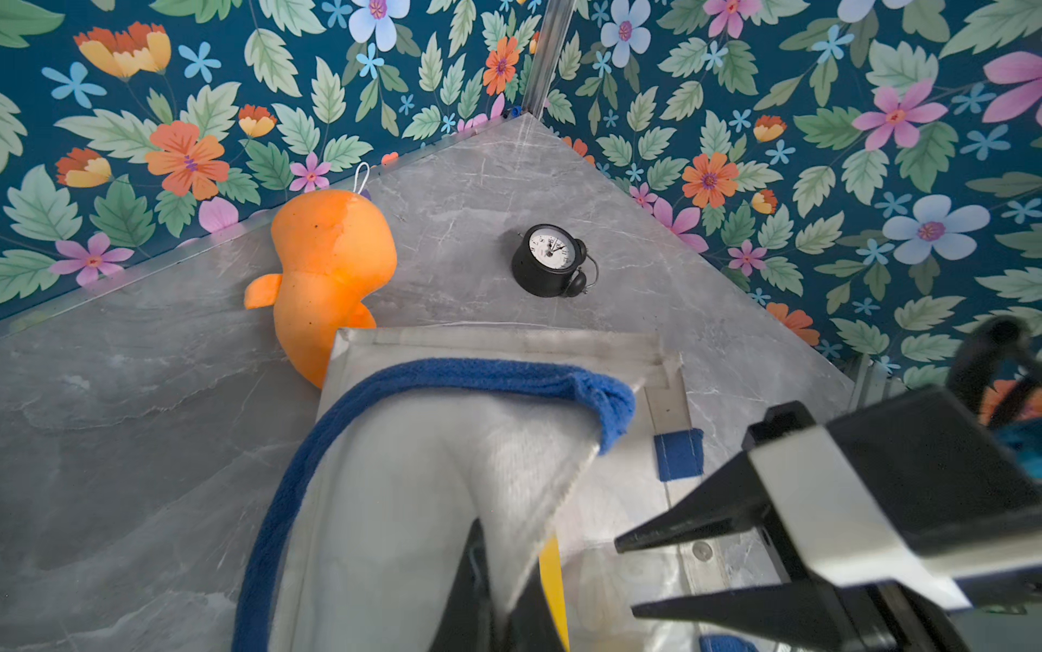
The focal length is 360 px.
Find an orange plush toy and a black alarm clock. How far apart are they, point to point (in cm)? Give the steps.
Orange plush toy: at (331, 234), depth ≈ 35.6 cm
Black alarm clock: at (551, 254), depth ≈ 48.8 cm
Gap across the image ≈ 23.2 cm
Depth gap = 48.8 - 35.6 = 13.2 cm
Total distance = √(gap across the image² + depth gap²) = √(23.2² + 13.2²) = 26.7 cm
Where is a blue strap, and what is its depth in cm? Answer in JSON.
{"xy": [533, 378], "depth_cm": 11.5}
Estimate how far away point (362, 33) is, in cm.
42.0
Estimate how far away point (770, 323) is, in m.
0.574
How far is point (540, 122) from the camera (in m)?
0.730
